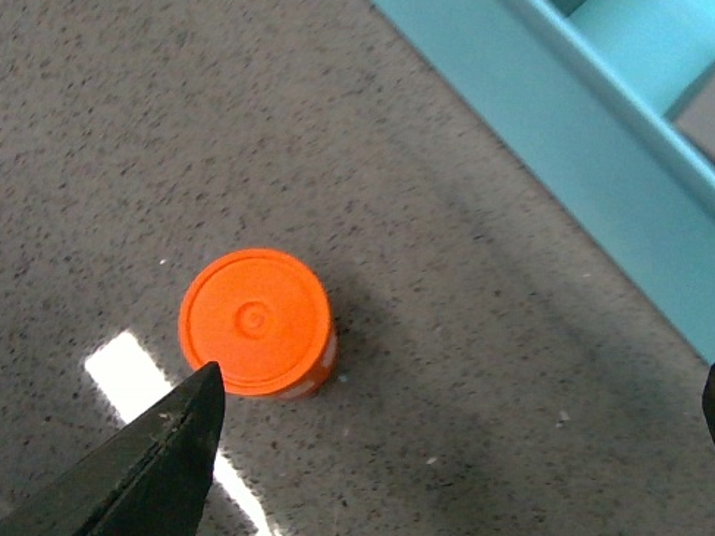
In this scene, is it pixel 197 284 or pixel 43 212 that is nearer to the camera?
pixel 197 284

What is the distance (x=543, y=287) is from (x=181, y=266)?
0.163m

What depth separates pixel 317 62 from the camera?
0.292m

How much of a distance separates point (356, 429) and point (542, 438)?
0.261 ft

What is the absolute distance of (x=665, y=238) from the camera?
212mm

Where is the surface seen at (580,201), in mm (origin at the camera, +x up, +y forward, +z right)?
(29, 250, 98)

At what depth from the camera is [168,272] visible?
264 millimetres

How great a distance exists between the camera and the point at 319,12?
29.9 centimetres

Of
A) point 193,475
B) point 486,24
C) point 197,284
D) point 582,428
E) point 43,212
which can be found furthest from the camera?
point 43,212

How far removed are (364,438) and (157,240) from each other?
126 mm

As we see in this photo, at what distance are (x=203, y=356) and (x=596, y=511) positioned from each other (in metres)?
0.175

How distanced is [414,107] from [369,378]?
5.21 inches

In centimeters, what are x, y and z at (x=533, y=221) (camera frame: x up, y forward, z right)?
(2.2, 27.1, 8.3)

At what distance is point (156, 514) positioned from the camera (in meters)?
0.080

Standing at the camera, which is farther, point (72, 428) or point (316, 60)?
point (316, 60)

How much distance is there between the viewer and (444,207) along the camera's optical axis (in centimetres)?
27.2

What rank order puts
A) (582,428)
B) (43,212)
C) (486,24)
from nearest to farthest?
(486,24)
(582,428)
(43,212)

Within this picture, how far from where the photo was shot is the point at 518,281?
0.264m

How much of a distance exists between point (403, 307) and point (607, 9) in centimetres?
19.7

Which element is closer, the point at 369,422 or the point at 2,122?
the point at 369,422

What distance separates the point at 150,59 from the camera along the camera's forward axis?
0.956 ft

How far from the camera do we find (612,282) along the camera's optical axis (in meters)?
0.263

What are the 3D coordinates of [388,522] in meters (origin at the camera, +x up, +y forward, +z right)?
(-0.102, 0.238, 0.013)
